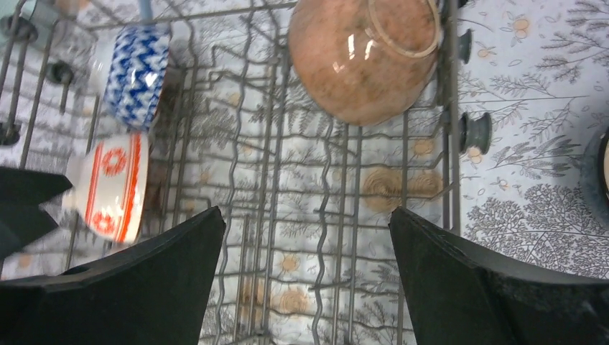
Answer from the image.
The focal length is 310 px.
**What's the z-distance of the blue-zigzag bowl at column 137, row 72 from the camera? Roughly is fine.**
about 11 inches

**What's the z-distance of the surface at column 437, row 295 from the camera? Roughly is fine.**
about 4 inches

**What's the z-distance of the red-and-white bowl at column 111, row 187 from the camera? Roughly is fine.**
about 10 inches

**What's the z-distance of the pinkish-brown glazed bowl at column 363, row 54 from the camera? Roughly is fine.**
about 8 inches

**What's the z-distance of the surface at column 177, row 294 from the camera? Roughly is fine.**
about 4 inches

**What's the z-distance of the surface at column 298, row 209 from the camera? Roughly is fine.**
about 12 inches

